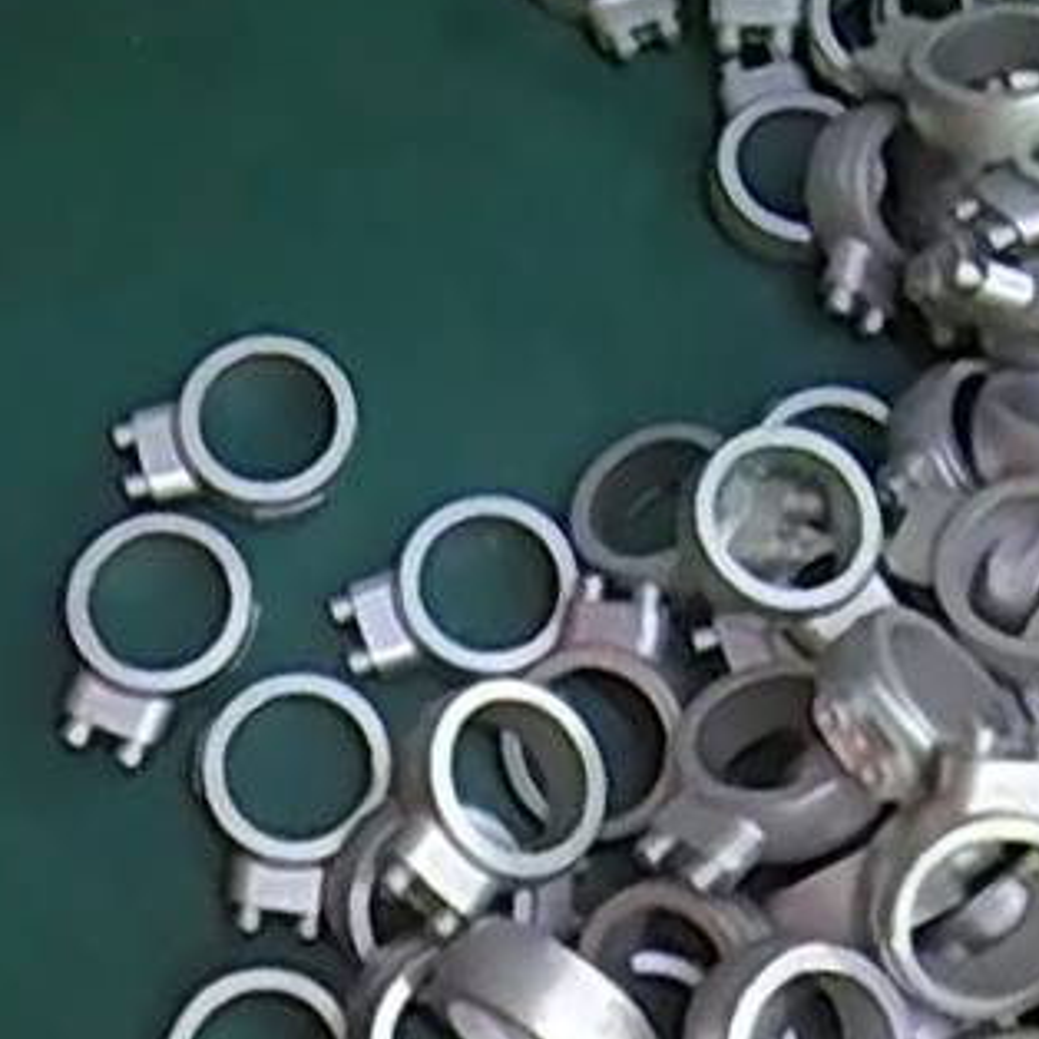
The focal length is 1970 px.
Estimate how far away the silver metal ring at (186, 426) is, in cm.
28.3
